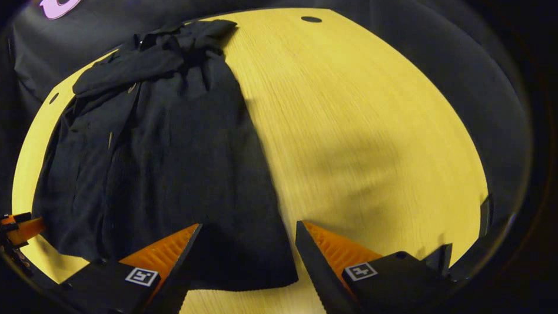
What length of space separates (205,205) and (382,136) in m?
0.199

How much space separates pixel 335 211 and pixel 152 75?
289mm

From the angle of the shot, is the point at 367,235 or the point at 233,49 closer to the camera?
the point at 367,235

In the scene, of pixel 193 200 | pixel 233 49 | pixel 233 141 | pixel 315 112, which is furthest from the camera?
pixel 233 49

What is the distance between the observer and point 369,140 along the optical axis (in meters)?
0.196

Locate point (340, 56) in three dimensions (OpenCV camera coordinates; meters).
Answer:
(0.115, -0.193, 0.285)

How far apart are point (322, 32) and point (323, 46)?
3.39 inches

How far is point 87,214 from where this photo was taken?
0.112 m

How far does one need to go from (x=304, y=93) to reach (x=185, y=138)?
0.148m

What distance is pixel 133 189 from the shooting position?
14.0cm

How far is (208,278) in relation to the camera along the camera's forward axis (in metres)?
0.116

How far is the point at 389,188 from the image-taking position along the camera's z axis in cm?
17.0

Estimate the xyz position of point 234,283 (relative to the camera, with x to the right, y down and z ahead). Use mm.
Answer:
(-29, 111, 118)

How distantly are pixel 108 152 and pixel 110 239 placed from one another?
0.356 feet

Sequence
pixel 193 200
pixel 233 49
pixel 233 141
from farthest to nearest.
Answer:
pixel 233 49, pixel 233 141, pixel 193 200

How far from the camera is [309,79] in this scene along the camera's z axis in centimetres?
24.2

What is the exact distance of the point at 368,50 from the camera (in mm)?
313

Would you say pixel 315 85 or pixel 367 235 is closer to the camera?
pixel 367 235

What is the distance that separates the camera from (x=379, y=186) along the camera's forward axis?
0.170m

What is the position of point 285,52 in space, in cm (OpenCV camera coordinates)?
(1.9, -19.4, 28.0)

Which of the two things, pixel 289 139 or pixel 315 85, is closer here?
pixel 289 139

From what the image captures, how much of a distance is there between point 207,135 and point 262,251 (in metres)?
0.128

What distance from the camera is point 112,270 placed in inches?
1.92
